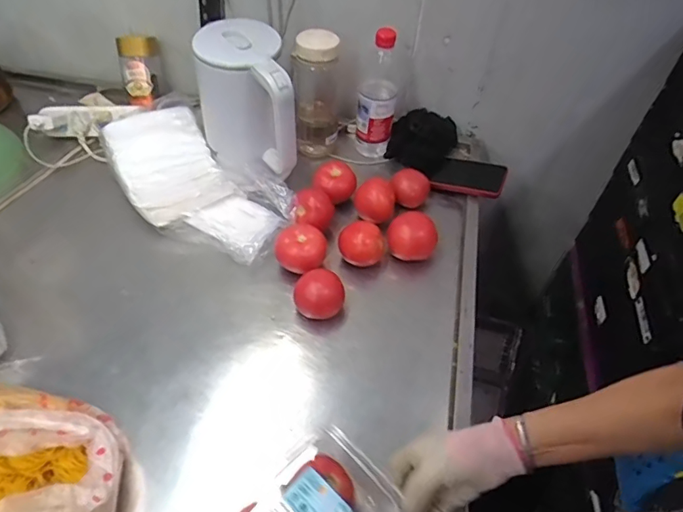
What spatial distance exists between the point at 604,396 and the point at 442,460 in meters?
0.161

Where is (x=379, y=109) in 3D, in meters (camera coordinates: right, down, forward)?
(0.065, -0.247, 0.839)

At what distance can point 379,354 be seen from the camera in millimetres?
671

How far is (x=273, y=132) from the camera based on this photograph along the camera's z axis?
76.1cm

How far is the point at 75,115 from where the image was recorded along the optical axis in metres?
0.903

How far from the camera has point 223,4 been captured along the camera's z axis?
2.892ft

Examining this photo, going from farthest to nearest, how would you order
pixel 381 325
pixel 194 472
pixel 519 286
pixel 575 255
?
pixel 519 286 > pixel 575 255 > pixel 381 325 > pixel 194 472

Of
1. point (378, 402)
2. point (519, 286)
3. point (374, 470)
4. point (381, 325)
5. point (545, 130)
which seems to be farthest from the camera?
point (519, 286)

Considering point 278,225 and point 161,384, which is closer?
point 161,384

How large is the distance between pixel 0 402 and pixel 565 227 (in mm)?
1061

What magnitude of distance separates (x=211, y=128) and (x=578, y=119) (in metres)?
0.654

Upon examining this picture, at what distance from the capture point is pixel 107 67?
104.8cm

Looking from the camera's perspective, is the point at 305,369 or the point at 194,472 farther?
the point at 305,369

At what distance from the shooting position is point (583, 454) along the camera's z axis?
0.460m

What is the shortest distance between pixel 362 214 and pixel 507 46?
341 mm

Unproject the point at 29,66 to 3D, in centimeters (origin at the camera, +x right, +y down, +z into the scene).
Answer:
(-66.2, -40.2, 106.0)

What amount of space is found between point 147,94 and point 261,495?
2.433 feet

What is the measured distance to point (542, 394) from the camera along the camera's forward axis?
1.093 metres

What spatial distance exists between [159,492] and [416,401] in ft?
1.030

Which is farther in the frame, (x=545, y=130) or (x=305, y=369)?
(x=545, y=130)

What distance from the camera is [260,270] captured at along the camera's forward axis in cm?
75.6

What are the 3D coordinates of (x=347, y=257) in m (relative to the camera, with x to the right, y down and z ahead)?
(0.009, 0.002, 0.741)

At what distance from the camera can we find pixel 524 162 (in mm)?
1078
